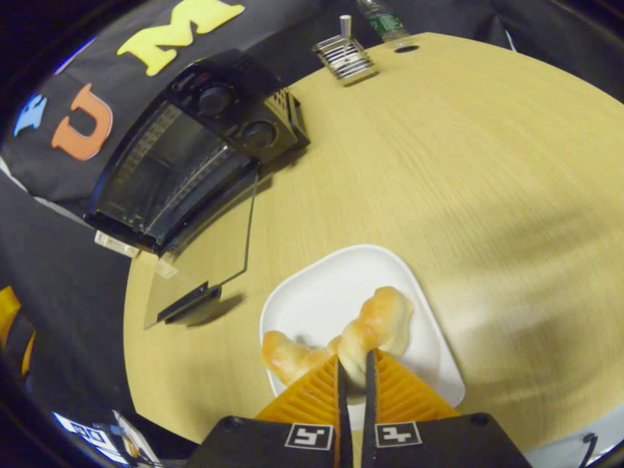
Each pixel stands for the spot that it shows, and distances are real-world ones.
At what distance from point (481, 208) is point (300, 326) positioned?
17.3 centimetres

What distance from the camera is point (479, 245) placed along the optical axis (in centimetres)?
14.0

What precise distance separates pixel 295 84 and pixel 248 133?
1.290 ft

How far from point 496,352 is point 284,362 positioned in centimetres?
13.0

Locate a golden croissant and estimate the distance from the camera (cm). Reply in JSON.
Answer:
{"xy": [351, 338], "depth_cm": 12.7}

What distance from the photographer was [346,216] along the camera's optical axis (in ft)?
0.733

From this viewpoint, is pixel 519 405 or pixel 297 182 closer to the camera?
pixel 519 405

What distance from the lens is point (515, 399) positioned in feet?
0.256

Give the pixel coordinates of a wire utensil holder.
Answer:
[345,51]

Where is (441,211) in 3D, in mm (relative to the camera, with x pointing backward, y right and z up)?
(-169, 94, 21)

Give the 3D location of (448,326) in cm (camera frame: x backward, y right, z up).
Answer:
(-12.8, 8.1, -6.3)

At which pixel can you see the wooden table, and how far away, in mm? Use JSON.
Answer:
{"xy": [492, 173], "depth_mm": 154}

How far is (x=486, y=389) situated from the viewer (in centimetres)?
9.4

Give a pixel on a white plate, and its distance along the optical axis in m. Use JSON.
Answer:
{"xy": [335, 291], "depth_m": 0.189}

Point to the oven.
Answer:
(193, 149)

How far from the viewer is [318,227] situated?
238 millimetres

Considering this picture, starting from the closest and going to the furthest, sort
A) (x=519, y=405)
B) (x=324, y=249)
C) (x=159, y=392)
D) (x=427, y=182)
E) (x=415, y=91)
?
(x=519, y=405), (x=427, y=182), (x=324, y=249), (x=415, y=91), (x=159, y=392)

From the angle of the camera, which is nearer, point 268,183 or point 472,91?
point 472,91

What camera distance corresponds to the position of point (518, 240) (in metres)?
0.123

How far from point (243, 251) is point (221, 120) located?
17.9 cm

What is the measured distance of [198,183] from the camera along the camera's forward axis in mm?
338

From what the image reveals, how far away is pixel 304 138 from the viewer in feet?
1.043

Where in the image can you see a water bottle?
(382, 17)
